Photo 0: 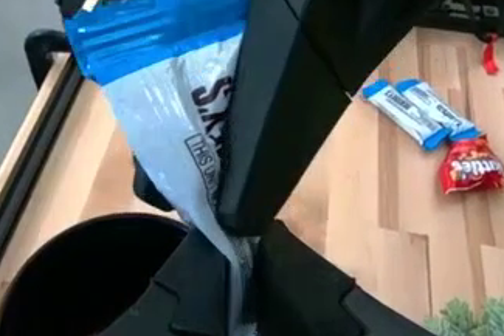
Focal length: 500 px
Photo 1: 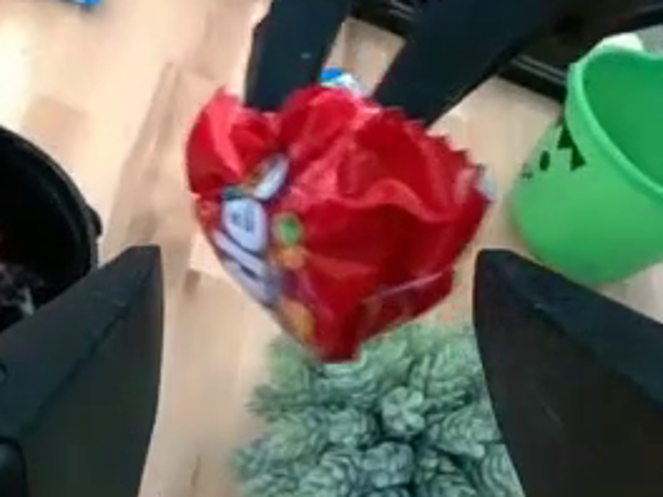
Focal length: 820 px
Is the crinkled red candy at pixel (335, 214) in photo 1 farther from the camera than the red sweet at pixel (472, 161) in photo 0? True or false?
False.
